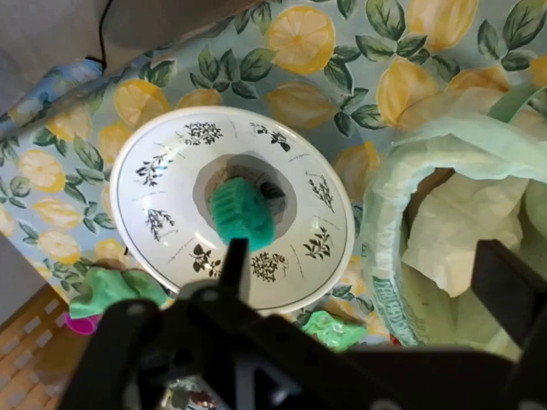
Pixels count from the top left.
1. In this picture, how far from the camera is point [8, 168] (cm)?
67.4
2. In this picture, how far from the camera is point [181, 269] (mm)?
650
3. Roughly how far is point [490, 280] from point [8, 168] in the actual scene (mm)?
729
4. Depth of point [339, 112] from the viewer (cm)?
51.3
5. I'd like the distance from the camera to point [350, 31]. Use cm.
46.0
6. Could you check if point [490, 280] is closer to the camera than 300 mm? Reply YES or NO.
YES
